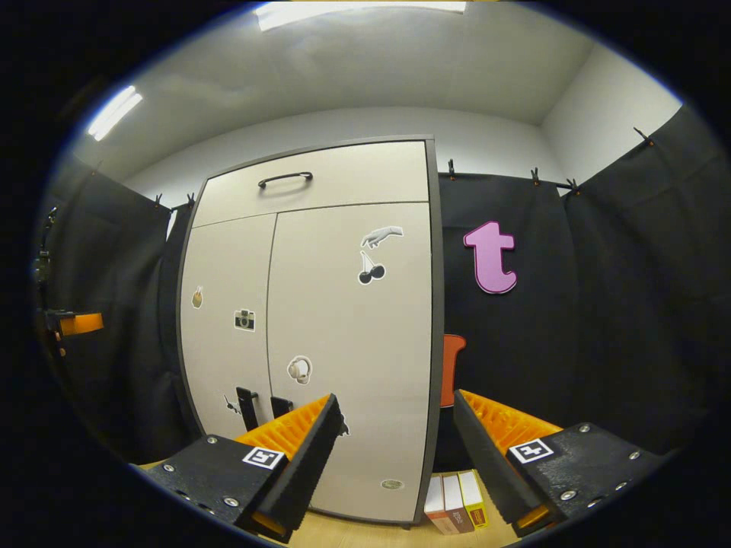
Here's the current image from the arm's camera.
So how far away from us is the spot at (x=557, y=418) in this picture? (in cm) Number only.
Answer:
49.2
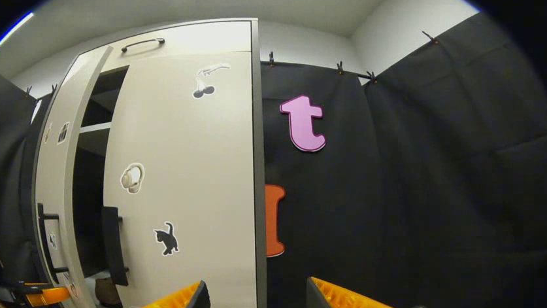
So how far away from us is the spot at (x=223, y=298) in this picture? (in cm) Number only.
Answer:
23.5
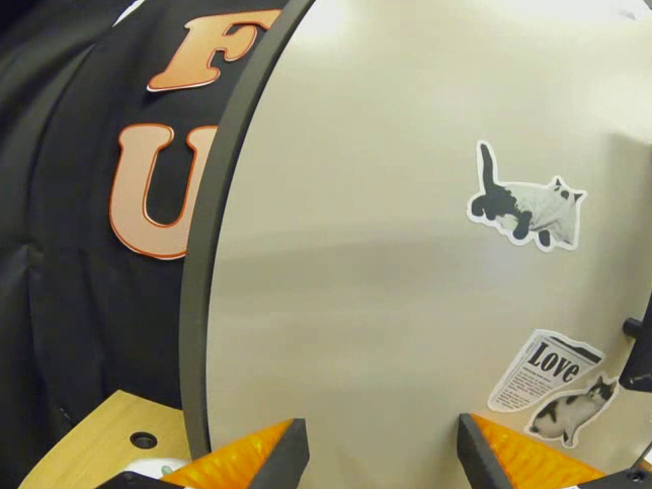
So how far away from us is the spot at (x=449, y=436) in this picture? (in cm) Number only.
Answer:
13.4
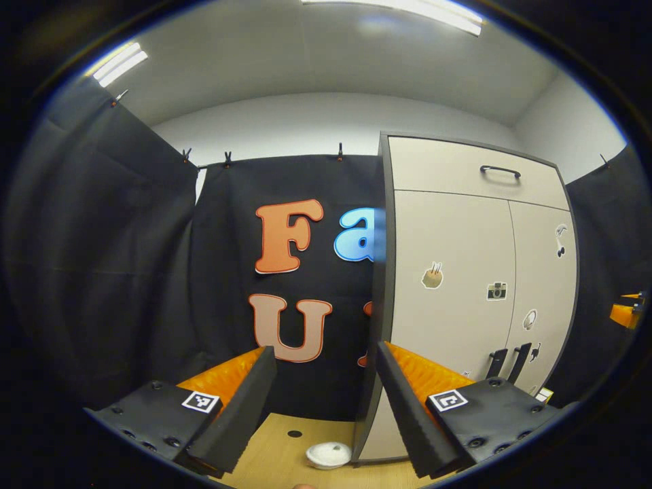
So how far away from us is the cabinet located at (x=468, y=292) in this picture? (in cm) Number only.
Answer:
31.8
